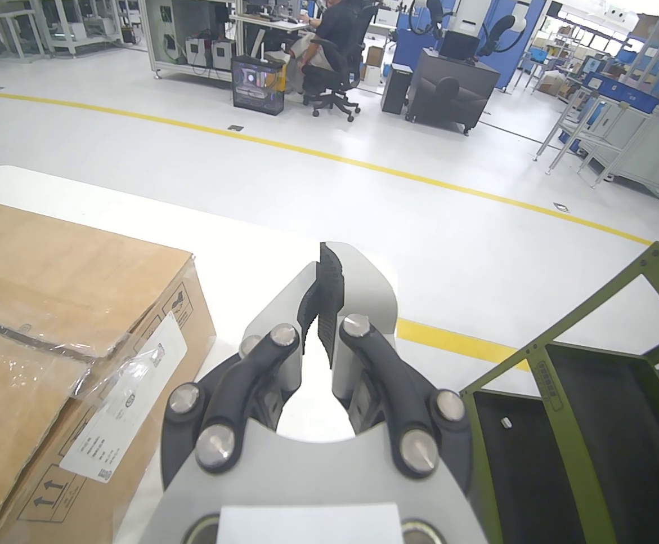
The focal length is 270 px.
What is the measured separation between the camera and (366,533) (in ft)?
0.149

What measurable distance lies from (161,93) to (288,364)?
3.092m

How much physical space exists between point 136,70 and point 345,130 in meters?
2.358

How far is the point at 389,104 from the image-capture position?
2.655m

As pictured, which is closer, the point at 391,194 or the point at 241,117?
the point at 391,194

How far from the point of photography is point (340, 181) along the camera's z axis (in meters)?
1.721

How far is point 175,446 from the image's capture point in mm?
61

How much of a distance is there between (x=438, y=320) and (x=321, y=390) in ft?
3.075

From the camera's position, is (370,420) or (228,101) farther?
(228,101)

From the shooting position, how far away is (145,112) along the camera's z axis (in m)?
1.993

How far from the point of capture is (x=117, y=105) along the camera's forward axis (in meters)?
2.018

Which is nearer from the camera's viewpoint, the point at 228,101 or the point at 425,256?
the point at 425,256

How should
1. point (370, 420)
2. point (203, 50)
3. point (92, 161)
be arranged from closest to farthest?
point (370, 420) → point (92, 161) → point (203, 50)

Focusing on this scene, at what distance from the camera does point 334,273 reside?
0.109 metres

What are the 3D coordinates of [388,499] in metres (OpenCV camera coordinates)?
(0.011, 0.044, 0.051)

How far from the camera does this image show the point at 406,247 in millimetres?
1405

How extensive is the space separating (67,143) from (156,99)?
89.0 centimetres

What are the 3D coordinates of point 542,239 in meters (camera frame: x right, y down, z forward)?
(1.326, -0.198, 1.632)

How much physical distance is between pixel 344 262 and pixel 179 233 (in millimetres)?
426

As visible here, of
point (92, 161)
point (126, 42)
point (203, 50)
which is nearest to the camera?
point (92, 161)

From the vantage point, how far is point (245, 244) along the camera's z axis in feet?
1.459

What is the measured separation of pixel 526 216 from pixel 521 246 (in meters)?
0.379

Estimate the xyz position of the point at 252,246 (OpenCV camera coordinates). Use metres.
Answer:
(-0.129, -0.040, 0.444)
